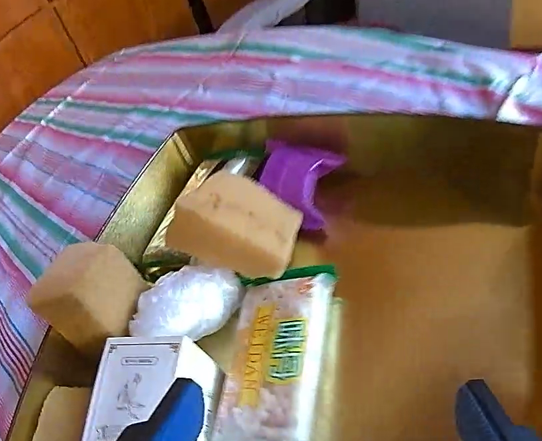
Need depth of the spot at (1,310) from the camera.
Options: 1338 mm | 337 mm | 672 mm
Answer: 337 mm
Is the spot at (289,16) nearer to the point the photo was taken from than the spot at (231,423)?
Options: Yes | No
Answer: No
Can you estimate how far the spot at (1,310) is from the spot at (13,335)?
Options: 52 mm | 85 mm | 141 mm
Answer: 52 mm
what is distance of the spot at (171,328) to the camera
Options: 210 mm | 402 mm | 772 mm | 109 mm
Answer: 210 mm
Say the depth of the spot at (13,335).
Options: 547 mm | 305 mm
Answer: 305 mm
